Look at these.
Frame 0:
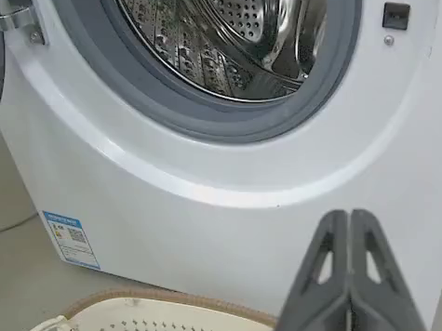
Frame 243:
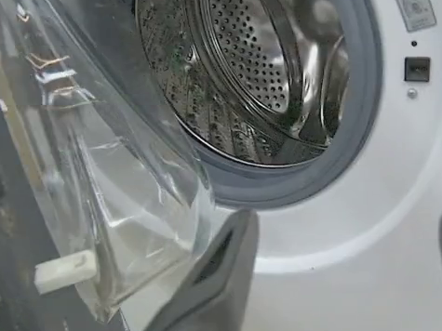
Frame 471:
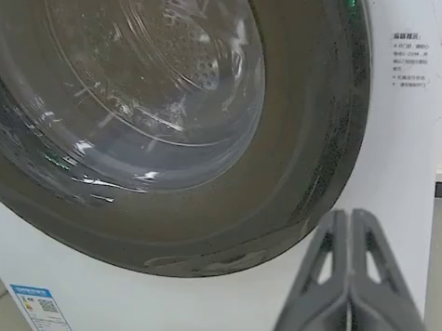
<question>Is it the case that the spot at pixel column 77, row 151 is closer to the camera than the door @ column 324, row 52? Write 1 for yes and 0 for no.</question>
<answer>0</answer>
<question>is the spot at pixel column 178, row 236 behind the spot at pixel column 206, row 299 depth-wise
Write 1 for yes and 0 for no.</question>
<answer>0</answer>
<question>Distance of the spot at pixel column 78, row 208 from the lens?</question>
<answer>roughly 562 mm</answer>
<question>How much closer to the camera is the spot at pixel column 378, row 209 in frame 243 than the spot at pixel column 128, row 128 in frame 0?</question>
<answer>158 mm</answer>
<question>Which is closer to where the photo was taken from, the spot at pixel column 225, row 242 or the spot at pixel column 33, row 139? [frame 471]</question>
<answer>the spot at pixel column 225, row 242</answer>
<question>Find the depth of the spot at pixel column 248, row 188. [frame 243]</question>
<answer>roughly 536 mm</answer>
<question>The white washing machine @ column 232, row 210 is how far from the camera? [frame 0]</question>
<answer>roughly 584 mm</answer>
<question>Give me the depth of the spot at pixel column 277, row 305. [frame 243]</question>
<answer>roughly 568 mm</answer>
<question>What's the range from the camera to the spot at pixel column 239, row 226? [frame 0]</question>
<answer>roughly 596 mm</answer>
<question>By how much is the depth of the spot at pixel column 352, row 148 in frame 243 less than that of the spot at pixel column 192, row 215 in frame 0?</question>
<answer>180 mm</answer>
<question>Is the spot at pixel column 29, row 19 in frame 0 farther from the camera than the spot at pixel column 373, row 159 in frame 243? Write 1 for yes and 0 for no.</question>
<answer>1</answer>
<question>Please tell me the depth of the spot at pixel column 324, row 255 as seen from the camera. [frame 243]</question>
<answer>roughly 511 mm</answer>
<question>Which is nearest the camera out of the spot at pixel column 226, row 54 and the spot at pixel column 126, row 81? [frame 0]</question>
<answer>the spot at pixel column 126, row 81</answer>
